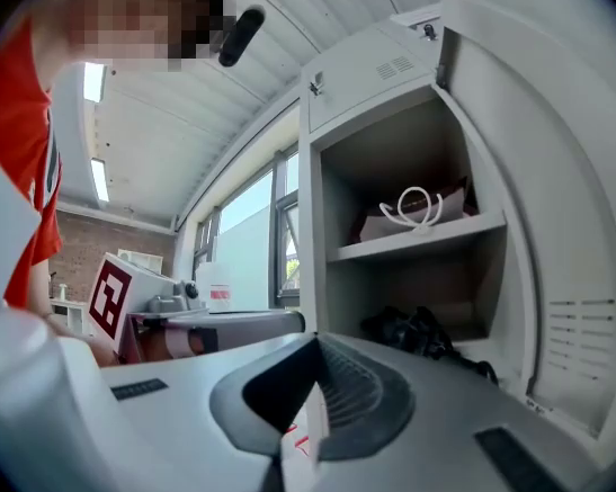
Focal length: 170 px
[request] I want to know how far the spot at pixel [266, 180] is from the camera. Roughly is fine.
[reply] 194 centimetres.
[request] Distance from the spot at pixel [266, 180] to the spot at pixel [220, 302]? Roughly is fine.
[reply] 146 centimetres.
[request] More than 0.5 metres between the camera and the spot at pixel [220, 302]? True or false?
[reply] True.
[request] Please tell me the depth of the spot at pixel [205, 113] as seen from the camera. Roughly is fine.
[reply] 144 centimetres.
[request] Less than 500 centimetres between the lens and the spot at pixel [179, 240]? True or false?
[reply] True.
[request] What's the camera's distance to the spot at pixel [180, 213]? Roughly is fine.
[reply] 333 centimetres.
